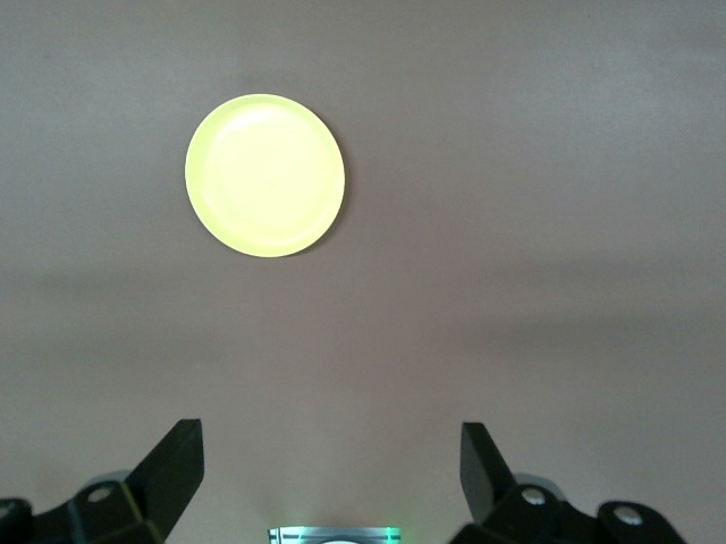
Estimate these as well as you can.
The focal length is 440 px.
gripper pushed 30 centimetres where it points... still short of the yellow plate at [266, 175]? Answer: Yes.
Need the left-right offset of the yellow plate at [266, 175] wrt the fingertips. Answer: From here, 10.4 centimetres to the left.
